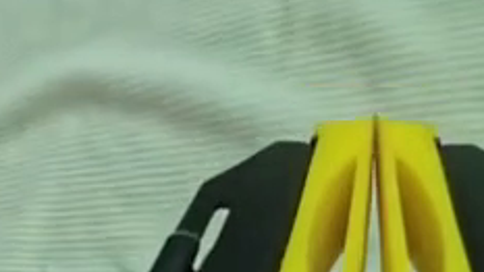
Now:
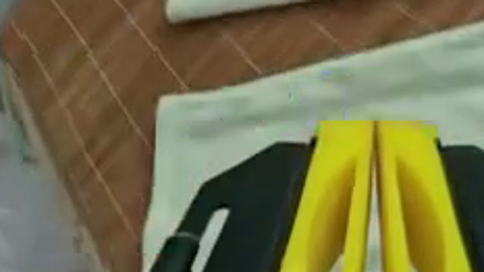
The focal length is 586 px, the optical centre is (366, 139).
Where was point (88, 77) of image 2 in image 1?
out of view
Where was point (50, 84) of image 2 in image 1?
out of view
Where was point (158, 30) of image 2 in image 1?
out of view
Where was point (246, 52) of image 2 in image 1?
out of view
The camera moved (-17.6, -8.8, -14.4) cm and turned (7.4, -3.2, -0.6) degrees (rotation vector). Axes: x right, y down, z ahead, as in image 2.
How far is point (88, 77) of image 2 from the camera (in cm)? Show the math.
Match in image 1: out of view, so can't triangulate
Depth ≈ 74.1 cm
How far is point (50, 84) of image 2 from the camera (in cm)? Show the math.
Match in image 1: out of view, so can't triangulate
Depth ≈ 77.1 cm
